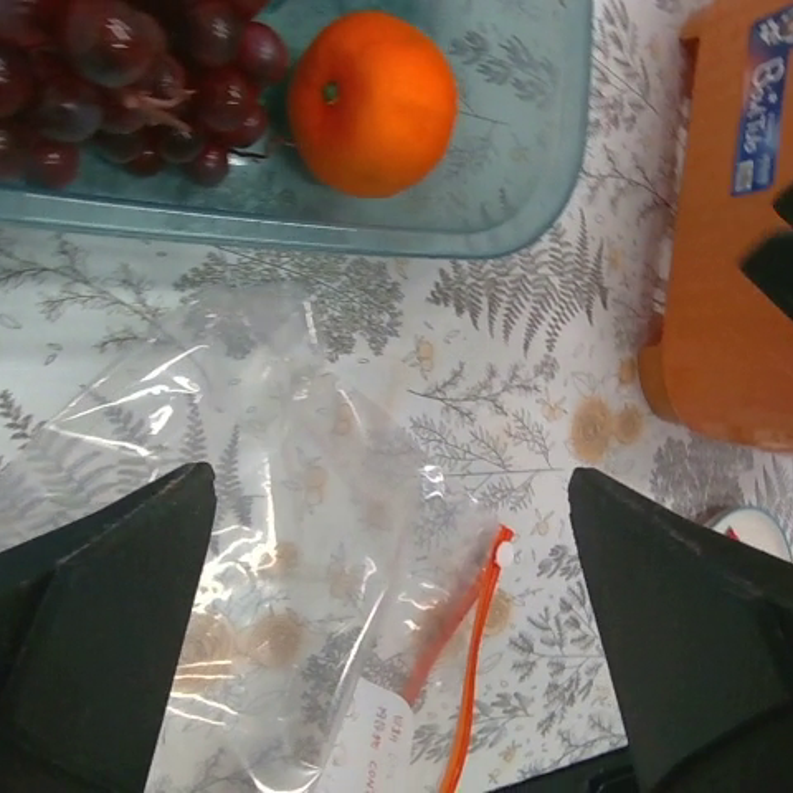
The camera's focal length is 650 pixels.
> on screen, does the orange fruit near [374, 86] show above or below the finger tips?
above
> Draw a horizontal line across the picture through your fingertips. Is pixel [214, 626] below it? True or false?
true
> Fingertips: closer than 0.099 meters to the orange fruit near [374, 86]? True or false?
false
